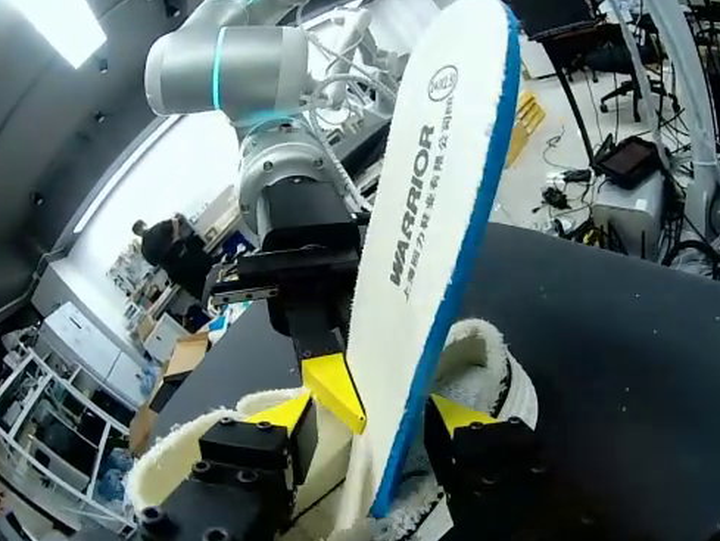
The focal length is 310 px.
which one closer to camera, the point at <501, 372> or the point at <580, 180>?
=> The point at <501, 372>.
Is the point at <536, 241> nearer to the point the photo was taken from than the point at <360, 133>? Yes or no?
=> Yes.
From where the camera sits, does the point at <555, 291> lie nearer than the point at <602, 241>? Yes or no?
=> Yes.
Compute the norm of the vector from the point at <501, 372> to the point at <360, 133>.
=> About 151.4 centimeters.
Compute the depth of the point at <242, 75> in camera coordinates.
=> About 20.7 centimeters.
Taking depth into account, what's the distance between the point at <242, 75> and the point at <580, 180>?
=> About 172.0 centimeters.
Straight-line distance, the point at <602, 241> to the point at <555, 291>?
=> About 89.0 centimeters.
